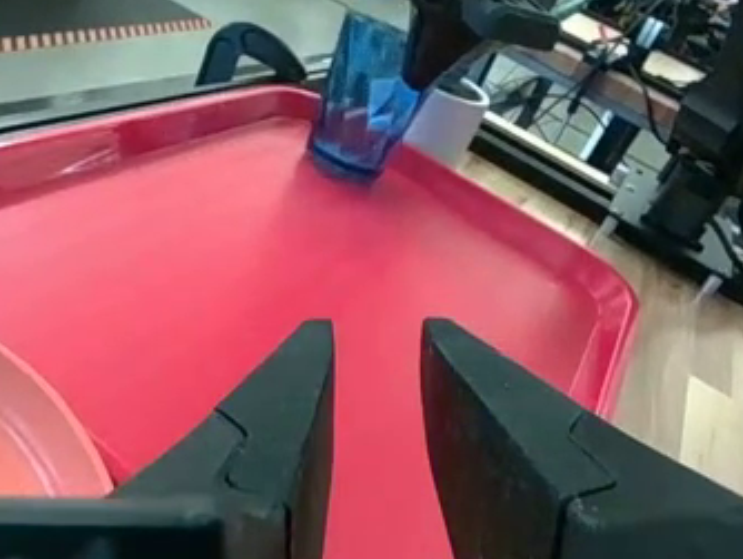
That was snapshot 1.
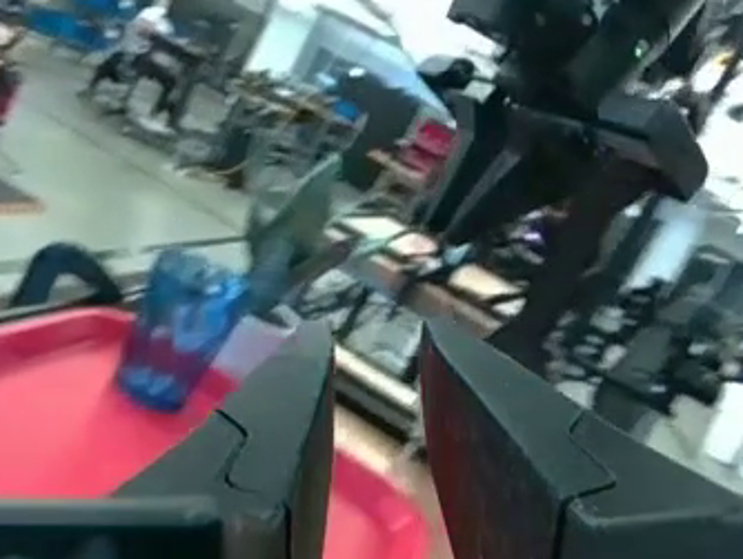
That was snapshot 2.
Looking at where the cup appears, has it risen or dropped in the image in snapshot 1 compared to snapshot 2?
Risen
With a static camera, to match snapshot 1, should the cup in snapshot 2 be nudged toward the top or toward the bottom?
Toward the top
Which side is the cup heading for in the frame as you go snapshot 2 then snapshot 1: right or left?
Right
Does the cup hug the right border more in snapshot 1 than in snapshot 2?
Yes
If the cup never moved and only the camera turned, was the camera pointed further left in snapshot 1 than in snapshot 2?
Yes
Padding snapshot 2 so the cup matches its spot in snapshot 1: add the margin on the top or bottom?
Bottom
